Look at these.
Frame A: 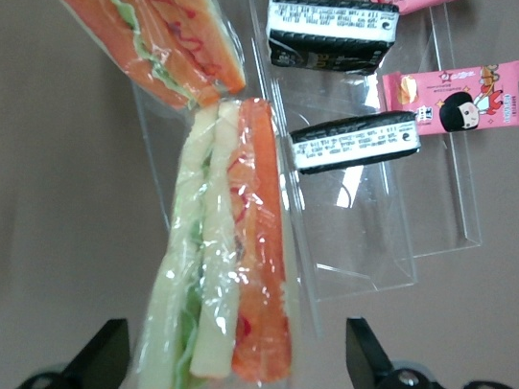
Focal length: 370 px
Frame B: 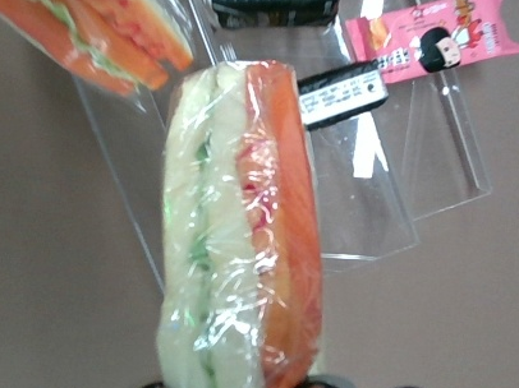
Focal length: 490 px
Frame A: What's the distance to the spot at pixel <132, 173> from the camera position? 36.6 cm
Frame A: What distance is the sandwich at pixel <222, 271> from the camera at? 13.5 cm
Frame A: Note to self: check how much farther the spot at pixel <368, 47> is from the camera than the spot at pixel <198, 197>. 4.8 cm
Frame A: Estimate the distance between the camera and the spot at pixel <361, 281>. 36.6 cm
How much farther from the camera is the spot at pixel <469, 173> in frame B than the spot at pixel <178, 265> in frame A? 27.2 cm
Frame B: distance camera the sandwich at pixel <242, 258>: 12.9 cm
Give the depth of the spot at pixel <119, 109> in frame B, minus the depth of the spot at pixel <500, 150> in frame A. 6.2 cm
